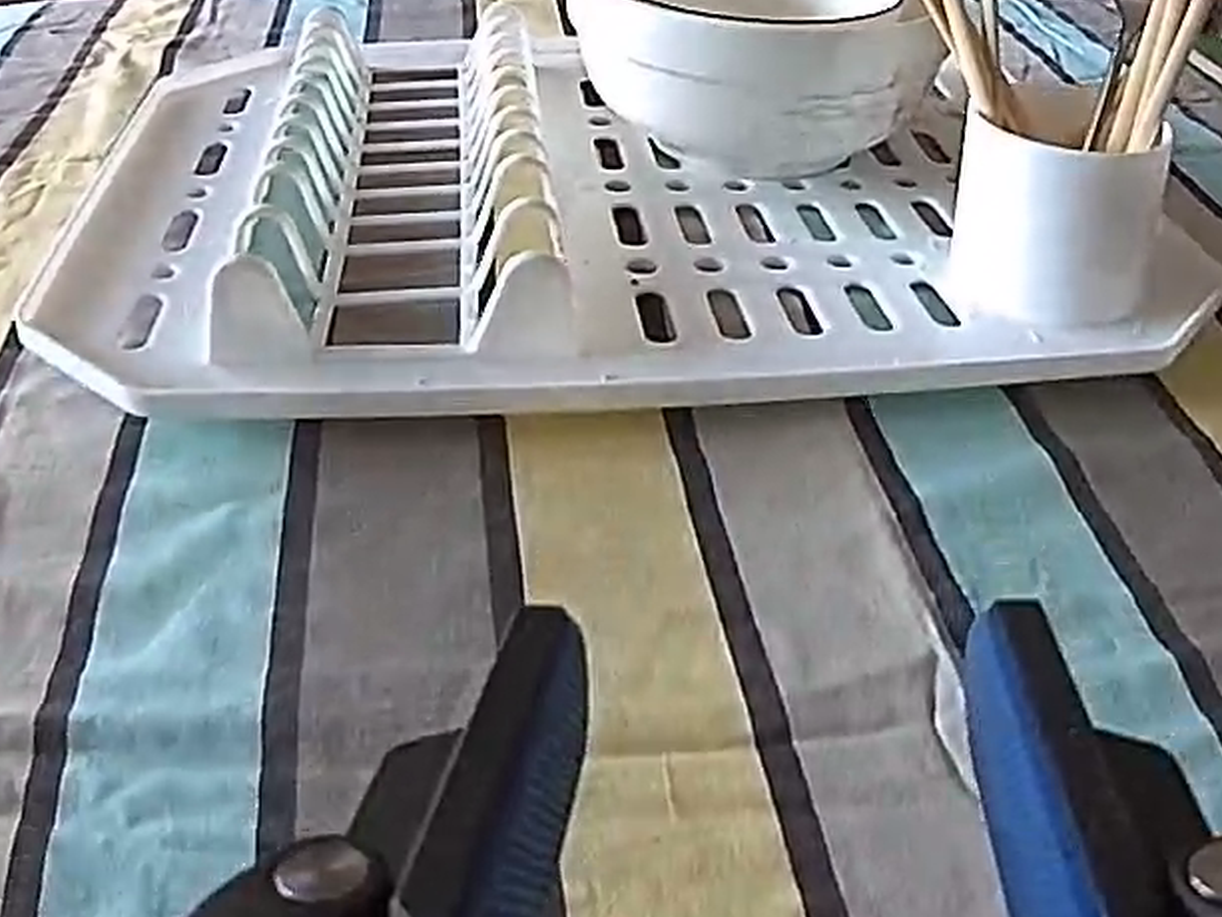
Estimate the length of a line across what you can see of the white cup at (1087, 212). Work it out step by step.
Physical span ≈ 6.5 cm
Edges: (957, 195), (1161, 222)
Apparent span = √((1161 − 957)² + (222 − 195)²) = 206 px
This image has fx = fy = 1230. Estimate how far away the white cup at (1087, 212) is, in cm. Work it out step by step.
Distance = focal length × physical span ÷ apparent span = 1230 × 6.5 ÷ 206 = 38.8 cm
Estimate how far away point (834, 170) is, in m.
0.482
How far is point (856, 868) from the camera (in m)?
0.219
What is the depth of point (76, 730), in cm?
21.7
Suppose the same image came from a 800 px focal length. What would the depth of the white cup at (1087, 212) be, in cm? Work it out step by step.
Distance = focal length × physical span ÷ apparent span = 800 × 6.5 ÷ 206 = 25.2 cm
